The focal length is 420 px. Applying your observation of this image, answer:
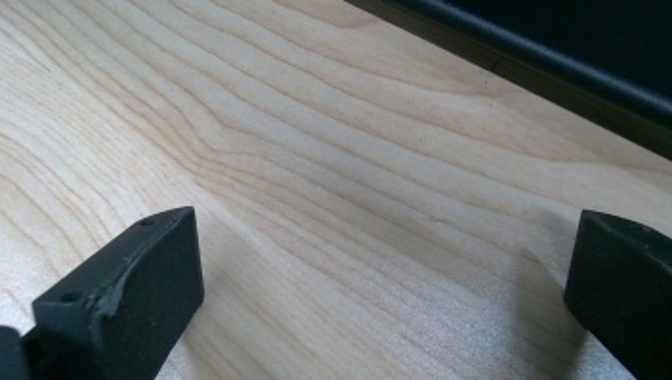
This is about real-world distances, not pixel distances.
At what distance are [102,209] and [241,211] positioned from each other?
1.91 inches

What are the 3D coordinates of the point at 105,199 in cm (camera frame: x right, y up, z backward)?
(-7.7, -0.3, -14.1)

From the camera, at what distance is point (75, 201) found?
5.57 inches

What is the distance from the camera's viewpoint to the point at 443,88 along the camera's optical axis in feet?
0.492

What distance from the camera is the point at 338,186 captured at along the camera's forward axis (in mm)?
137

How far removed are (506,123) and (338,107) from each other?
0.193 ft

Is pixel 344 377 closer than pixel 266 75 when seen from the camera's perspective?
Yes

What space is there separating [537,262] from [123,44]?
0.567 ft

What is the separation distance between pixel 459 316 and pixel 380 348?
2.4cm

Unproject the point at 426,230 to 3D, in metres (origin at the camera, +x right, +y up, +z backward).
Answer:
(0.028, -0.012, -0.129)

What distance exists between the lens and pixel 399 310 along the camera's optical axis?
12.0 centimetres

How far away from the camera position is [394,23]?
16.5 cm

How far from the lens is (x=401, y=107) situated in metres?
0.148

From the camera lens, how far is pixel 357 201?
134mm

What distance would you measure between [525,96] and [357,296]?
0.092 metres

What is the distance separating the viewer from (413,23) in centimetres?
16.4

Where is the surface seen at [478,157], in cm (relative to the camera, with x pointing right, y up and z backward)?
(4.8, 1.1, -13.7)

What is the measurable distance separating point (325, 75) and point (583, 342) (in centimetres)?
11.7

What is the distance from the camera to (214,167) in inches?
5.62
